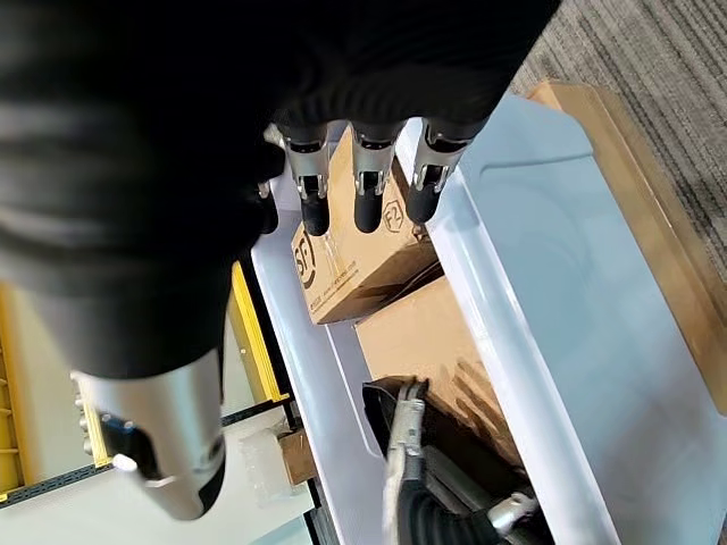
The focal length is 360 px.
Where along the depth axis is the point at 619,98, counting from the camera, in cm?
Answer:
~45.6 centimeters
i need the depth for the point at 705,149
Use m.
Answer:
~0.395 meters
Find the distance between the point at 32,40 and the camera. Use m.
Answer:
~0.038 meters
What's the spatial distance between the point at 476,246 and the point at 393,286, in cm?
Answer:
~20.7 centimeters
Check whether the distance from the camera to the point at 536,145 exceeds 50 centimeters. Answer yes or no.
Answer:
no
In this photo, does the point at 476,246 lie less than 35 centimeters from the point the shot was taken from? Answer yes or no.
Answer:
yes
